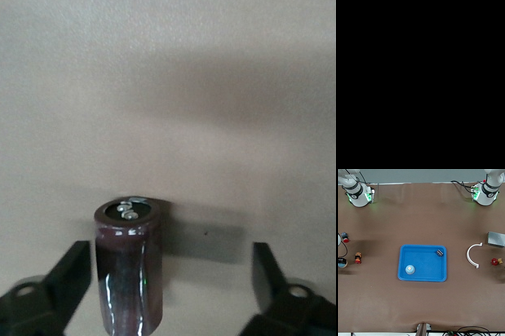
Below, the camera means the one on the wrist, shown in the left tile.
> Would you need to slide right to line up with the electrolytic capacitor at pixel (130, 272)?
No.
